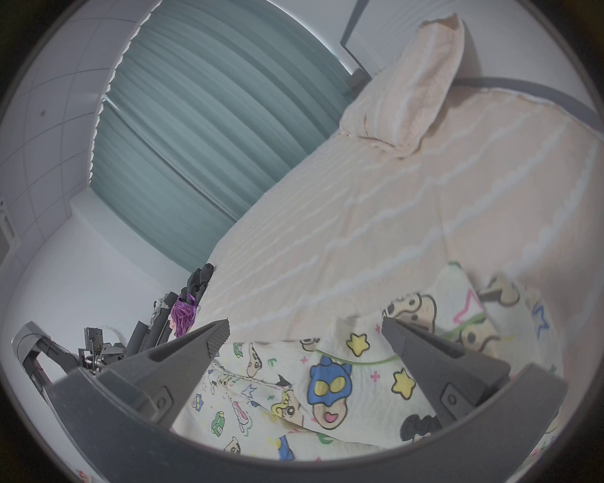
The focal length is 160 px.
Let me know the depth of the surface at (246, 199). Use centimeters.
162.0
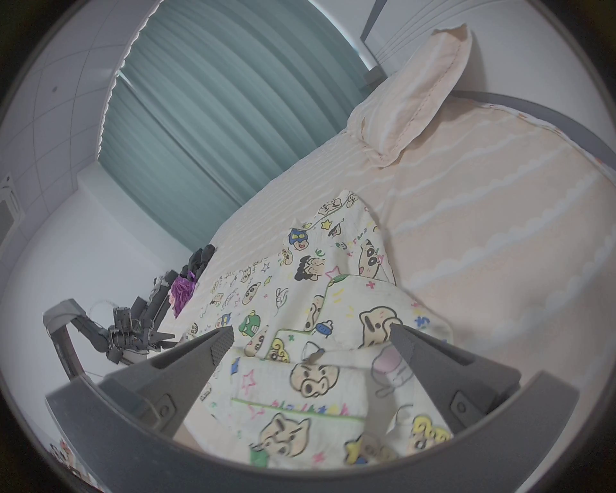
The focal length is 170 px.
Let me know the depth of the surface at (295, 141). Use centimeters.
132.0
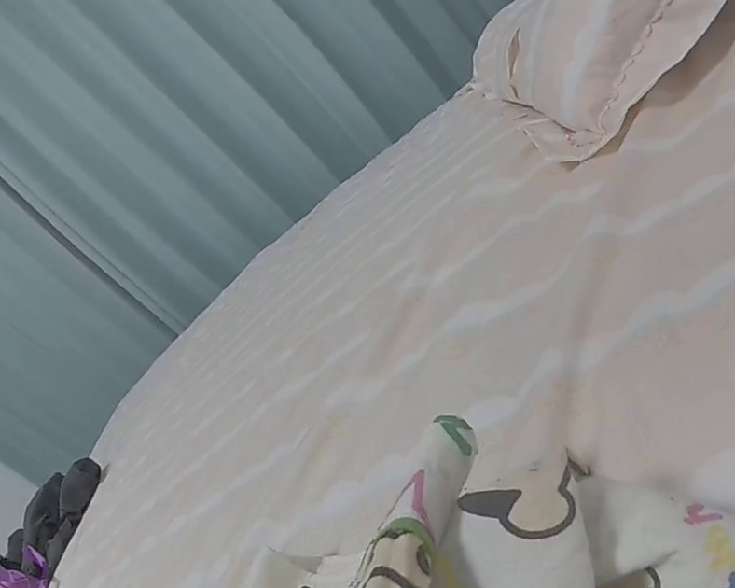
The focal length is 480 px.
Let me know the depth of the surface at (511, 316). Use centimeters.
22.7
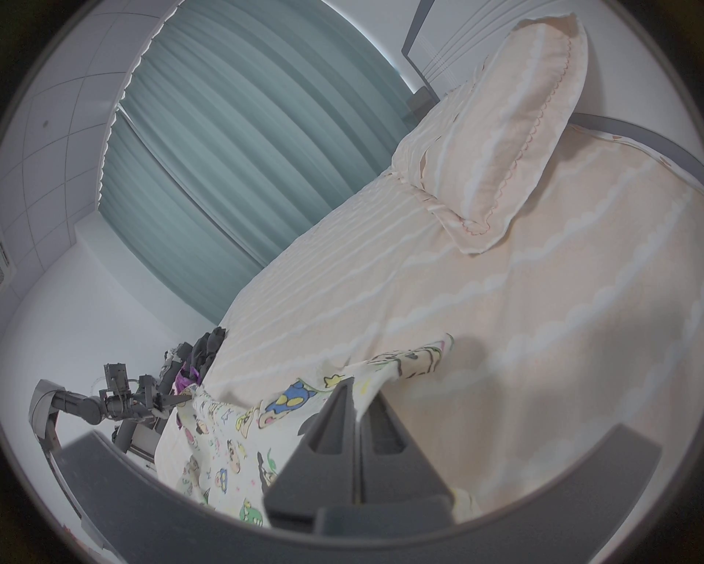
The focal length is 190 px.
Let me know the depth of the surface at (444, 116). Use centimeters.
33.9
